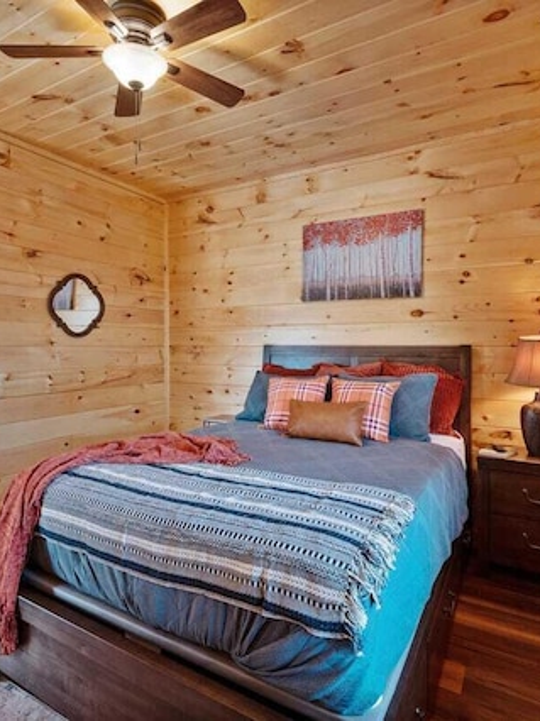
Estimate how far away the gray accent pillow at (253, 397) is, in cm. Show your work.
Endpoints: (267, 374), (245, 421)
Real size ≈ 34.6 cm
Size in the image = √((267 - 245)² + (421 - 374)²) = 52 px
Focal length ≈ 480 px
Distance = focal length × real size / size in the image = 480 × 34.6 / 52 = 319.4 cm
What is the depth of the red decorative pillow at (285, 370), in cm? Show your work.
Endpoints: (261, 368), (316, 373)
Real size ≈ 38.3 cm
Size in the image = √((316 - 261)² + (373 - 368)²) = 55 px
Distance = focal length × real size / size in the image = 480 × 38.3 / 55 = 334.3 cm
